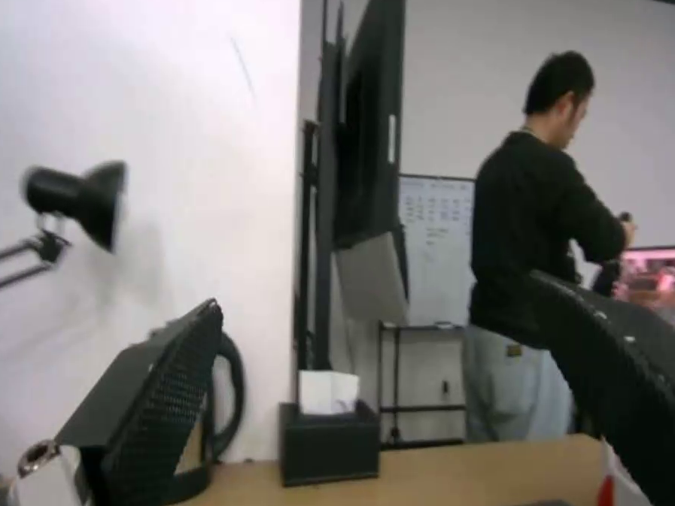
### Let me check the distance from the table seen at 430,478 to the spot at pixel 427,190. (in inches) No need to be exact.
96 inches

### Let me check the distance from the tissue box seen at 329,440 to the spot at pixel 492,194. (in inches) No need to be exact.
38 inches

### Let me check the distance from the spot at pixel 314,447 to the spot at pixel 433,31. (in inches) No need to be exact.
121 inches

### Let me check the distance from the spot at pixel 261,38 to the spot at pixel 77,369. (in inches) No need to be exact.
26 inches

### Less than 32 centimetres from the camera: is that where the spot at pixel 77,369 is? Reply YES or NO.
NO

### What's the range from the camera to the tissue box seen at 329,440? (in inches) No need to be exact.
29 inches

